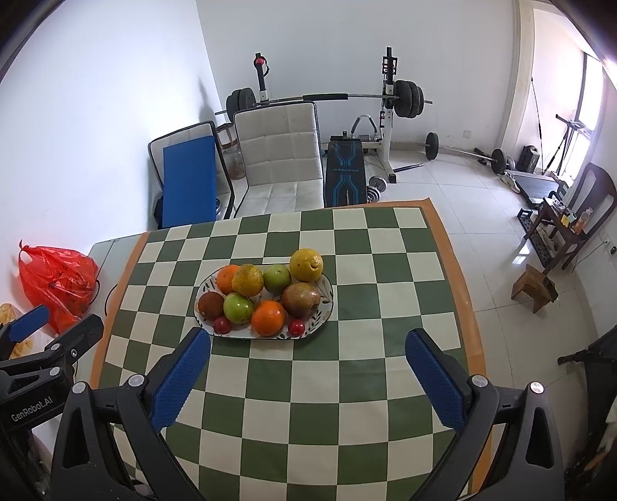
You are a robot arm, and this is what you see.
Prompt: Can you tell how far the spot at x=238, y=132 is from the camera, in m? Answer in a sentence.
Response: I'd say 0.98 metres.

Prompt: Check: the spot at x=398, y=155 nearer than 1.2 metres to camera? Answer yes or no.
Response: no

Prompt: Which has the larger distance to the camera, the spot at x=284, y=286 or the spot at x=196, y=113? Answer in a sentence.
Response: That would be the spot at x=196, y=113.

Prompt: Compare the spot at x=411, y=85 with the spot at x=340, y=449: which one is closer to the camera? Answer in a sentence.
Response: The spot at x=340, y=449 is closer to the camera.

